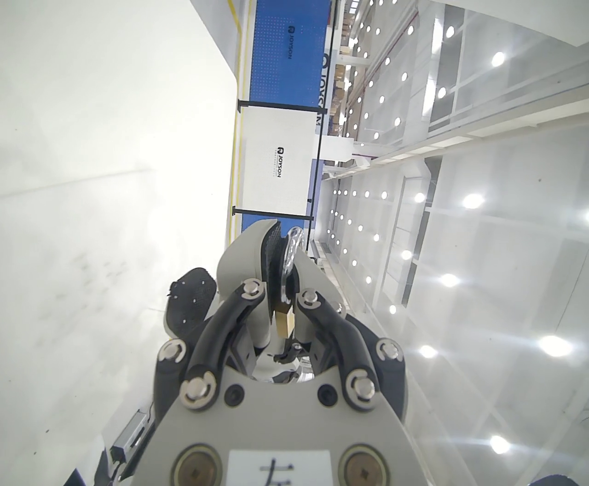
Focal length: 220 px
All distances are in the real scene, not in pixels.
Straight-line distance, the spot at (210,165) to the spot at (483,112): 498cm.
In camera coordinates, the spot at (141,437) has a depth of 137cm.
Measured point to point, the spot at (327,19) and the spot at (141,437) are 411cm apart.
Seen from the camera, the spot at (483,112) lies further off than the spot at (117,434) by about 225cm.
